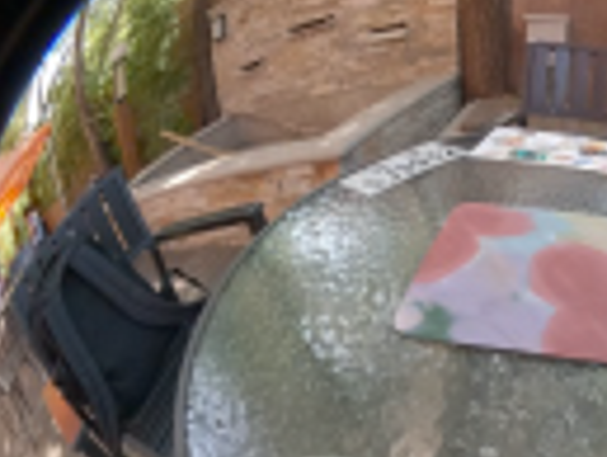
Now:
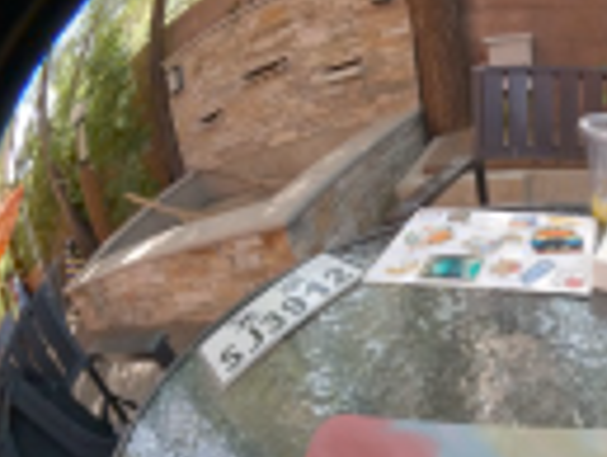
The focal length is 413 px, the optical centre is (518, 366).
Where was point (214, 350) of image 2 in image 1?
[355, 182]
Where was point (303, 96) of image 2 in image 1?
[346, 53]
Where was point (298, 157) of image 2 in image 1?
[336, 109]
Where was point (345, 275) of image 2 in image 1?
[454, 152]
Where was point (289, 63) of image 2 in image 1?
[336, 21]
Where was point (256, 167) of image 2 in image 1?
[293, 115]
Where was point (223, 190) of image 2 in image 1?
[257, 135]
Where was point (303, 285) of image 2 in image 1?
[423, 154]
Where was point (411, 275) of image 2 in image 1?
[501, 155]
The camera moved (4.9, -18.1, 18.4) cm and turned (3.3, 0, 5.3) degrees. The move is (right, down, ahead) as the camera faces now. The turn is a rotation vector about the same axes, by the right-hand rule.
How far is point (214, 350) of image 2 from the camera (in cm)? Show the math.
Same point in image 1: (355, 182)
Lens distortion: too large to triangulate
Depth ≈ 30.9 cm
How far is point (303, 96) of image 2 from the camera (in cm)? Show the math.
Same point in image 1: (346, 53)
Lens distortion: too large to triangulate
Depth ≈ 234.1 cm
